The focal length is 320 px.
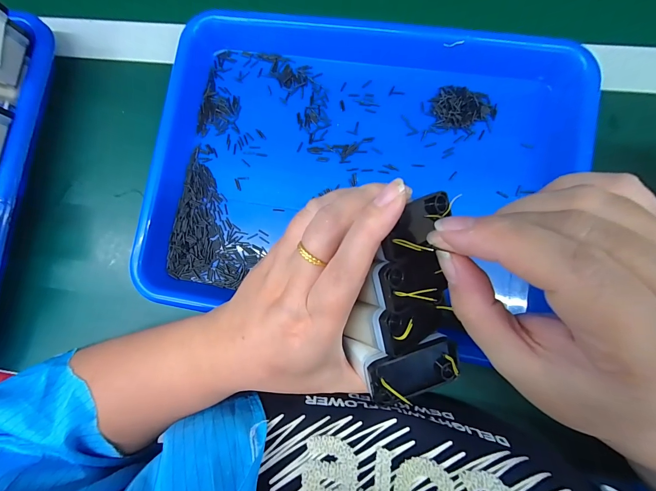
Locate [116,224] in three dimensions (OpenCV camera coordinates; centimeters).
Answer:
(-19.7, -2.0, 28.4)

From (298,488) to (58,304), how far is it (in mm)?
266

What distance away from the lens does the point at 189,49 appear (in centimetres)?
26.1

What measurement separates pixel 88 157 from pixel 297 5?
3.801 feet

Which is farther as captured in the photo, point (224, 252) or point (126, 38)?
point (126, 38)

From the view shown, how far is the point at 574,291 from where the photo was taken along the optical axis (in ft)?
0.300

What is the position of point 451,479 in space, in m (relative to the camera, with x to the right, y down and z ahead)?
(0.064, 0.122, 0.169)

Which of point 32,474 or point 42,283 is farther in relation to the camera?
point 42,283

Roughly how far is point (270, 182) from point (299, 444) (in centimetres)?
19.4

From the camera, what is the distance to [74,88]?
28.8 centimetres

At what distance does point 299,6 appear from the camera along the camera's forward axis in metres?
1.133

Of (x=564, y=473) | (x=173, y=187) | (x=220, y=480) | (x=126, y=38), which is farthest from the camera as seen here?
(x=126, y=38)

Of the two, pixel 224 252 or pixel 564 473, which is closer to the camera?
pixel 564 473

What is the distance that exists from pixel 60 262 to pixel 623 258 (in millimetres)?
380

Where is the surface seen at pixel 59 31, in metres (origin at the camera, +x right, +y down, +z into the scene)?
(-0.247, -0.197, 0.278)

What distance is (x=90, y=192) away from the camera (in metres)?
0.284

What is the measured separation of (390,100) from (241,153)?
137mm

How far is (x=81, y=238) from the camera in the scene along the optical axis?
28.3 cm

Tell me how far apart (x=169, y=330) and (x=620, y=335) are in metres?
0.209

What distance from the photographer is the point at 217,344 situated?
17.7 centimetres

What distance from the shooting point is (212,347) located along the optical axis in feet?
0.582

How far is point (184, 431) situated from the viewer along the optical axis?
0.570 feet

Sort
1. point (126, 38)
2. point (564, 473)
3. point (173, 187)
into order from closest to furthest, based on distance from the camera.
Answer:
point (564, 473)
point (173, 187)
point (126, 38)
